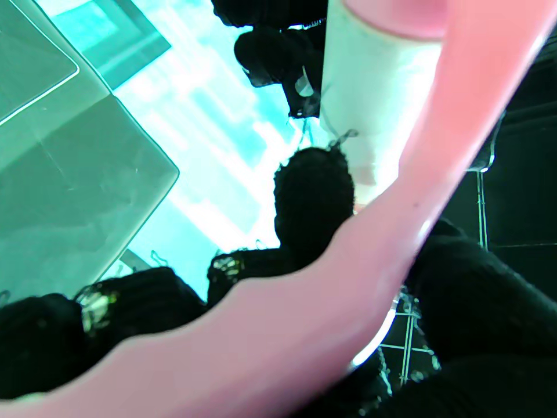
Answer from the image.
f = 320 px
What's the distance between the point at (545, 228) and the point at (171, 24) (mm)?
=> 3122 mm.
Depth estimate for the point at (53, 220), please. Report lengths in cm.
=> 40.5 cm.
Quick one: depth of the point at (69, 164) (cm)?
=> 43.1 cm.
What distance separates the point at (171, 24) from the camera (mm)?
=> 625 mm.
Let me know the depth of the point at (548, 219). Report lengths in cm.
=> 259.0 cm.
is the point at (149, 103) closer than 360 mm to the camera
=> No.
